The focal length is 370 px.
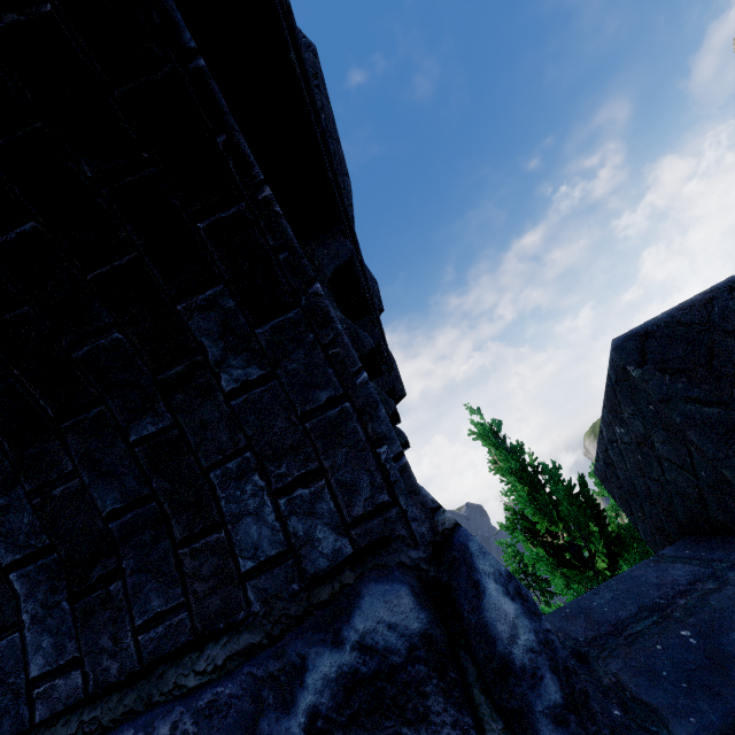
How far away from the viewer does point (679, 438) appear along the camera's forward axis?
1711 millimetres

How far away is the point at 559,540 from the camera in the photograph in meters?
7.17

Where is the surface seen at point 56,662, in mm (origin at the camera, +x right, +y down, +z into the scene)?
(-901, 854, 1065)

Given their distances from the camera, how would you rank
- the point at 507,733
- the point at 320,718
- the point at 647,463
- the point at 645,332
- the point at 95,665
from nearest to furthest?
the point at 507,733
the point at 320,718
the point at 95,665
the point at 645,332
the point at 647,463

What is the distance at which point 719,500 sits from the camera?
167cm

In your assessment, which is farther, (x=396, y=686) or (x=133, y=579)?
(x=133, y=579)

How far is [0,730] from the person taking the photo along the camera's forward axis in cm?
103

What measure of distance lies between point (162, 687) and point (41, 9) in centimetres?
167

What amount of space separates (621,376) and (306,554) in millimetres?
1753

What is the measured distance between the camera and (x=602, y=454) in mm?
2438

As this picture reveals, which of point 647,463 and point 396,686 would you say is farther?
point 647,463

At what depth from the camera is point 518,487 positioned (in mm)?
7203

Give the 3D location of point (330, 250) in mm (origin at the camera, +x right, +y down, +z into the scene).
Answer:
(-207, -648, 2043)

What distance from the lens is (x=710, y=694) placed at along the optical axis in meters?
0.90

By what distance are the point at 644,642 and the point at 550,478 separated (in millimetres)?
6711

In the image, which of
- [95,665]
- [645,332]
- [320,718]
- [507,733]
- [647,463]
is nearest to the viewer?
[507,733]

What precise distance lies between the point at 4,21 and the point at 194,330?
2.48 ft

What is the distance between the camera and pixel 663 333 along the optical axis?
1.80m

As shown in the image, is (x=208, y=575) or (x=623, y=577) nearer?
(x=208, y=575)

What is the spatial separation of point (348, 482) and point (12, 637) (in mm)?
1107

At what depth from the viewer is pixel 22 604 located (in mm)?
1124

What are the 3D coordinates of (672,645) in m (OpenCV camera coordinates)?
(0.96, 0.87, 1.15)

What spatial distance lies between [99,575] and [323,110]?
10.5 feet
